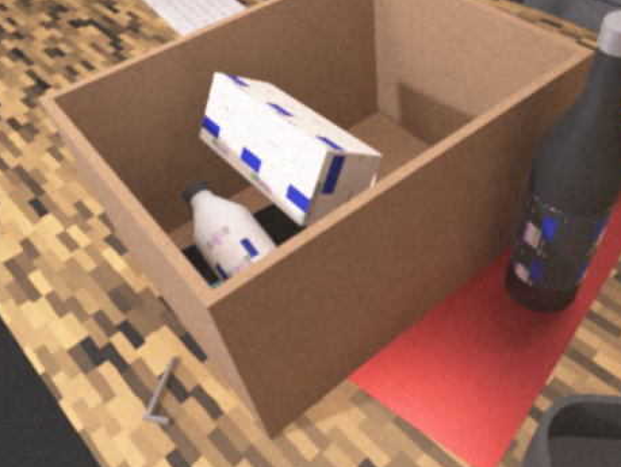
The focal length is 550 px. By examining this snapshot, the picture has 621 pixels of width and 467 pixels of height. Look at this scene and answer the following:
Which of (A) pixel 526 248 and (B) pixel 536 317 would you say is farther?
(B) pixel 536 317

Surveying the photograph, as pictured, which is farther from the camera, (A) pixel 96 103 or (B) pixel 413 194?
(A) pixel 96 103

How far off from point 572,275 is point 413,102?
1.052 ft

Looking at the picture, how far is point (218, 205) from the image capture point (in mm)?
583

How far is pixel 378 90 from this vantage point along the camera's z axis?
77.0 centimetres

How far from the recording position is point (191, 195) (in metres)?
0.606

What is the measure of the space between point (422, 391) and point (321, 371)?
104mm

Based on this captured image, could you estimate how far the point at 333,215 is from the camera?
381mm

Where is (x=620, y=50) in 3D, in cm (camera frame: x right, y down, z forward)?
(20.8, -12.3, 35.5)

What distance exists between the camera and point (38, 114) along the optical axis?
0.898 metres

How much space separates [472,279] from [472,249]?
54 millimetres

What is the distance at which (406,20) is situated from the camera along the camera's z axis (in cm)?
64.5

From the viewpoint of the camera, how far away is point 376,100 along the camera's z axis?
0.785 m

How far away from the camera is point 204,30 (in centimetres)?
56.8

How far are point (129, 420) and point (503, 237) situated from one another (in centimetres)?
42.3

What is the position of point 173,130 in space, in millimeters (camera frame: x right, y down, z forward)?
(-146, -111, 611)

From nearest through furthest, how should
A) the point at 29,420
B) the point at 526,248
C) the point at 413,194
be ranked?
1. the point at 413,194
2. the point at 526,248
3. the point at 29,420
